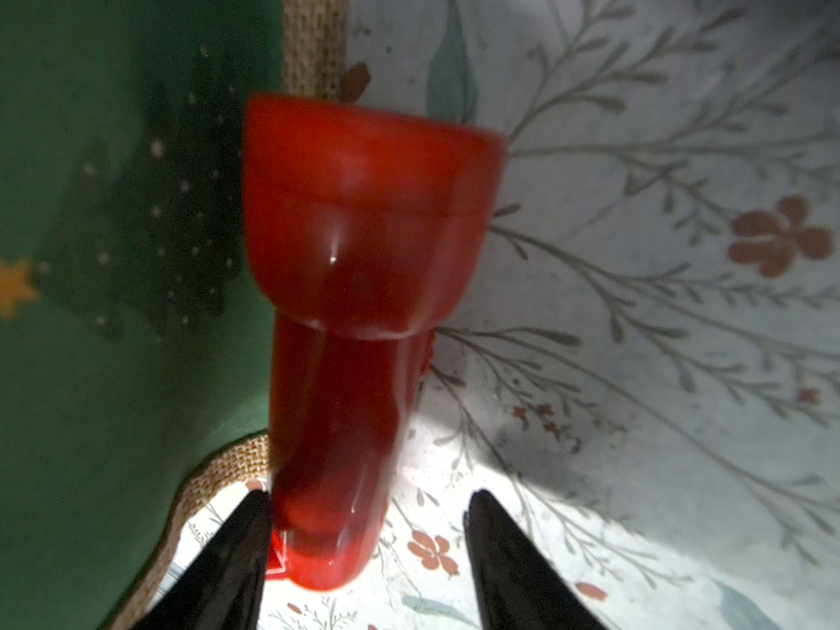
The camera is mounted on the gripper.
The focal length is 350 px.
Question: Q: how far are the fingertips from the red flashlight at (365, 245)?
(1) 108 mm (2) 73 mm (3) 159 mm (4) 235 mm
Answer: 2

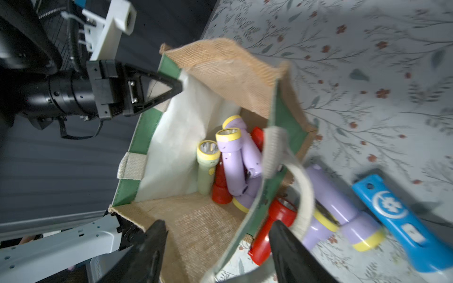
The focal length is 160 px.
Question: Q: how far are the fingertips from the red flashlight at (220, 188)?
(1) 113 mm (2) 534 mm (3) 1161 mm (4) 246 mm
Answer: 4

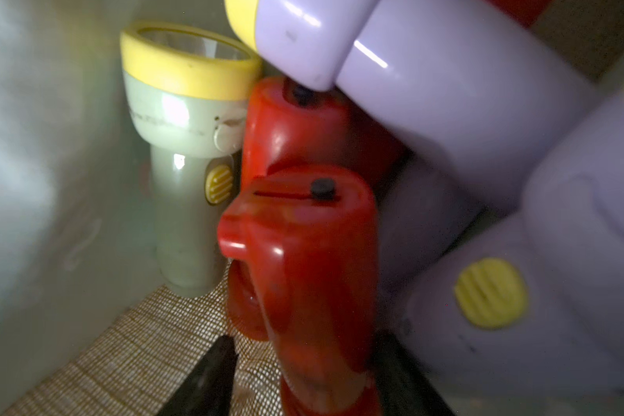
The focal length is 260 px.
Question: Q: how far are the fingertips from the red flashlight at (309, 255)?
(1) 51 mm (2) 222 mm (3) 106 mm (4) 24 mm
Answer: 1

